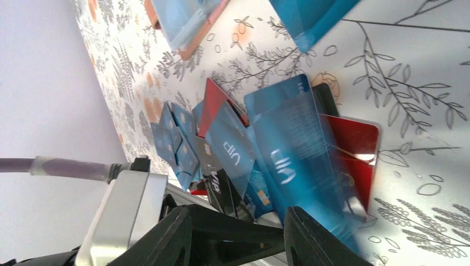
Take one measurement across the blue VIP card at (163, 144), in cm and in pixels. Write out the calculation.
Physical span ≈ 5.6 cm
Edge pixels: (159, 125), (168, 162)
Span in pixels = √((168 - 159)² + (162 - 125)²) = 38 px
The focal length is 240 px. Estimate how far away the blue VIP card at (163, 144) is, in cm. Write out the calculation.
Distance = focal length × physical span / span in pixels = 240 × 5.6 / 38 = 35.4 cm
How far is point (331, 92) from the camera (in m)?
0.115
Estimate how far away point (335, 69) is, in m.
0.110
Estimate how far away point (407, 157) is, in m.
0.097
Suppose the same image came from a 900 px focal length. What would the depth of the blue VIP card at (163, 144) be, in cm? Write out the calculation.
Distance = focal length × physical span / span in pixels = 900 × 5.6 / 38 = 132.6 cm
